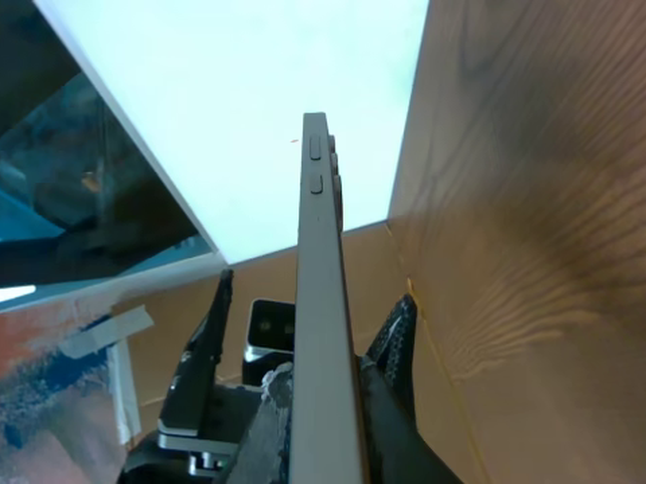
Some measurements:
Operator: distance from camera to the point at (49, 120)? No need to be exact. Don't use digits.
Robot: Forty-nine centimetres
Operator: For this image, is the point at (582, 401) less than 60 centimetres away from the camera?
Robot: Yes
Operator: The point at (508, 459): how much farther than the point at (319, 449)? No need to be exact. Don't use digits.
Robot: Fifty-five centimetres
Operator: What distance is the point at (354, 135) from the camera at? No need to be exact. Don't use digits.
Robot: Sixty-three centimetres
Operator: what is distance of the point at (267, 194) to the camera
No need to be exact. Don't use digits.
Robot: Seventy-one centimetres
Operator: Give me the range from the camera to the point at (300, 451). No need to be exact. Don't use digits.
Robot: Six centimetres
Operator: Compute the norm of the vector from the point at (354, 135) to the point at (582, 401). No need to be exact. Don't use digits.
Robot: Forty-three centimetres
